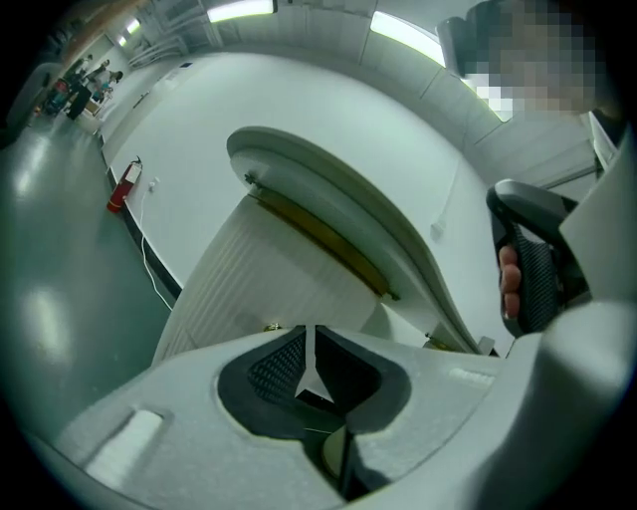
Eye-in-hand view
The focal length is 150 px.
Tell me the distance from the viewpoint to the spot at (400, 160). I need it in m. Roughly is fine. 0.84
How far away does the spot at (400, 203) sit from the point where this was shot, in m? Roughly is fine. 0.82
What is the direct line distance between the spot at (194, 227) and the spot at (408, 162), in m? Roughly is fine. 1.46
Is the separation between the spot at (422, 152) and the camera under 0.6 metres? No
